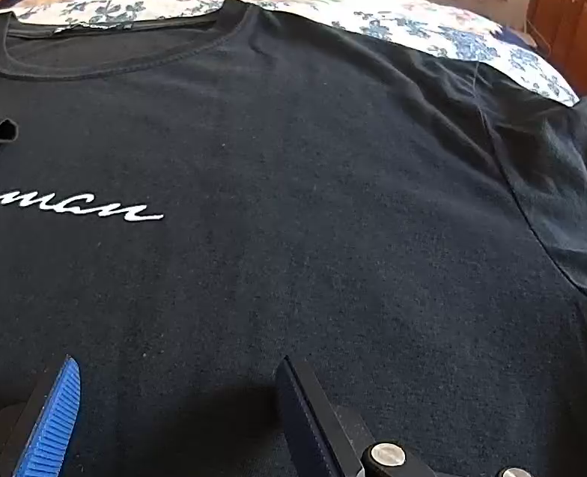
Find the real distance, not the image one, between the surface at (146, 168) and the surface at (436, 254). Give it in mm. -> About 122mm.
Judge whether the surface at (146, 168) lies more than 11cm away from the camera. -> Yep.
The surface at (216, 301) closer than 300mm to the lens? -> Yep.
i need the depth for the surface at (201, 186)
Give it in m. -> About 0.180m.
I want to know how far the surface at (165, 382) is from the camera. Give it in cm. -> About 12.4cm.
